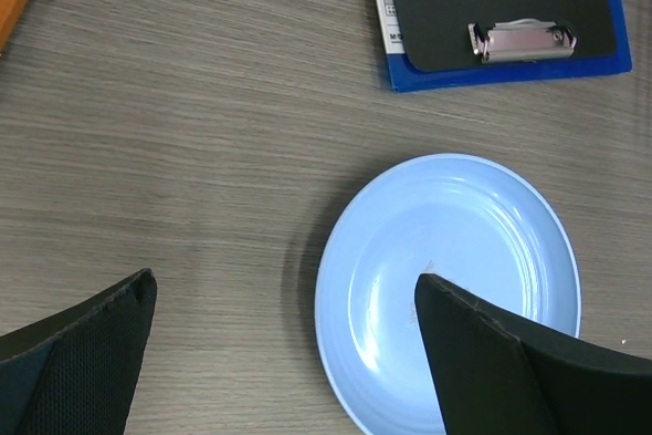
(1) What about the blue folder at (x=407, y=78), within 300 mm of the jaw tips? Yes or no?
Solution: yes
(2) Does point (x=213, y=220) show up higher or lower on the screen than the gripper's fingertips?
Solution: In the image, point (x=213, y=220) appears higher than the gripper's fingertips.
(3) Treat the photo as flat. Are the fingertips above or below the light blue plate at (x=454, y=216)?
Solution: The fingertips appear below the light blue plate at (x=454, y=216) in the photo.
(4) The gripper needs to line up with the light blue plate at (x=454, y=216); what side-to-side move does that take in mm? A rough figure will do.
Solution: That's 110 mm to the right.
